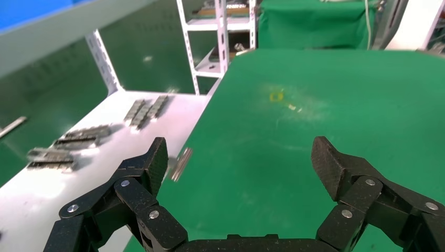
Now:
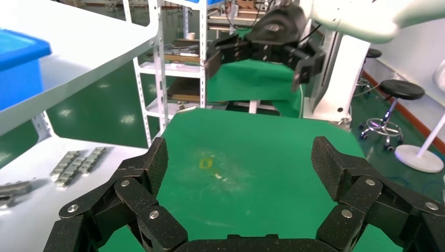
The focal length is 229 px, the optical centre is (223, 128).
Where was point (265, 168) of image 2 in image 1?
[344, 98]
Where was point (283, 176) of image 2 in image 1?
[367, 105]
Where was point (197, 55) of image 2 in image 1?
[245, 5]
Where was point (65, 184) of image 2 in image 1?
[138, 127]
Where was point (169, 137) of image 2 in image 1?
[232, 77]
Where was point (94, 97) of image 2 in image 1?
[144, 65]
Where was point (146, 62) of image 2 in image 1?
[192, 19]
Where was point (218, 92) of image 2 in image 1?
[270, 42]
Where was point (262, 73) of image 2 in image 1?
[320, 14]
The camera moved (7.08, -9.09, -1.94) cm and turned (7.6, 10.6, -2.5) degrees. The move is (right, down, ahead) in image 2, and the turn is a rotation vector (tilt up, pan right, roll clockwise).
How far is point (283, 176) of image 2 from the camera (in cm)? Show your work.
In image 1: (367, 105)
Lens distortion: small
Corrected for the turn = (367, 105) rotated by (-7.6, -10.6, 2.5) degrees = (313, 141)
Shift in y = 141 - 176 = -35 px
Pixels from centre = 141 - 128 = 13 px
Depth = (focal length * move down - pixels from centre * move ahead) / shift = (229 * (-9.09) - 13 * (-1.94)) / (-35) = (-2081.61 - (-25.22)) / (-35) = -2056.39 / (-35) = 58.8 cm
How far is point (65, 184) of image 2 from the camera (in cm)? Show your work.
In image 1: (138, 127)
Lens distortion: small
Corrected for the turn = (138, 127) rotated by (-7.6, -10.6, 2.5) degrees = (84, 154)
Shift in y = 154 - 184 = -30 px
Pixels from centre = 154 - 128 = 26 px
Depth = (focal length * move down - pixels from centre * move ahead) / shift = (229 * (-9.09) - 26 * (-1.94)) / (-30) = (-2081.61 - (-50.44)) / (-30) = -2031.17 / (-30) = 67.7 cm
